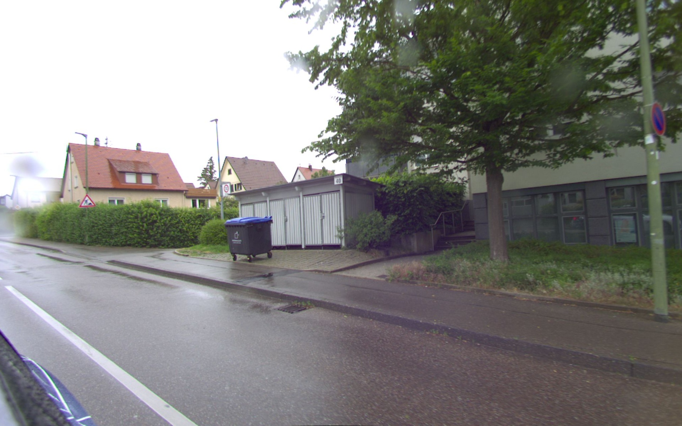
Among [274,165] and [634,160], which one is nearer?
[634,160]

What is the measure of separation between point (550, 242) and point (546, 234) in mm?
2338

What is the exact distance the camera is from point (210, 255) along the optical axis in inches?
513

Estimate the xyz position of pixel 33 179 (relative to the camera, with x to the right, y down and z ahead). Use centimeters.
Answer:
(-5481, -563, 6436)

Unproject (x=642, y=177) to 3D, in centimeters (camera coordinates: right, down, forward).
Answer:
(792, -86, 915)

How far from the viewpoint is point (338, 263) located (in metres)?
9.24

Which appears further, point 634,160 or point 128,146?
point 128,146

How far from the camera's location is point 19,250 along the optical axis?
20226 mm

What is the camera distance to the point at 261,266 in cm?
1001

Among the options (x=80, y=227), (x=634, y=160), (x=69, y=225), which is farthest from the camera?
(x=69, y=225)

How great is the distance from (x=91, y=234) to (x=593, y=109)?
22398 millimetres

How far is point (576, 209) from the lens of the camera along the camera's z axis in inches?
402

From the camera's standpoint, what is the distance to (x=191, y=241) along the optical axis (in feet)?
69.5

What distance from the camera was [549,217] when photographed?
10778 mm

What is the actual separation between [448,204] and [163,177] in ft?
125

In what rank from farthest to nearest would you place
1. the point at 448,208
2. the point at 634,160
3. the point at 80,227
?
the point at 80,227
the point at 448,208
the point at 634,160

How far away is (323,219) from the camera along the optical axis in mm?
11401

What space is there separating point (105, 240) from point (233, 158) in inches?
1418

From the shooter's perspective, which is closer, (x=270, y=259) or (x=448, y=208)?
(x=270, y=259)

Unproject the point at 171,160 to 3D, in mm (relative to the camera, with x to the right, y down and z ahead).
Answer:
(-21192, -6414, 45810)

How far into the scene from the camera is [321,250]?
1135 cm

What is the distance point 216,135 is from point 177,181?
2888 cm

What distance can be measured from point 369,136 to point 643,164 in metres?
7.27
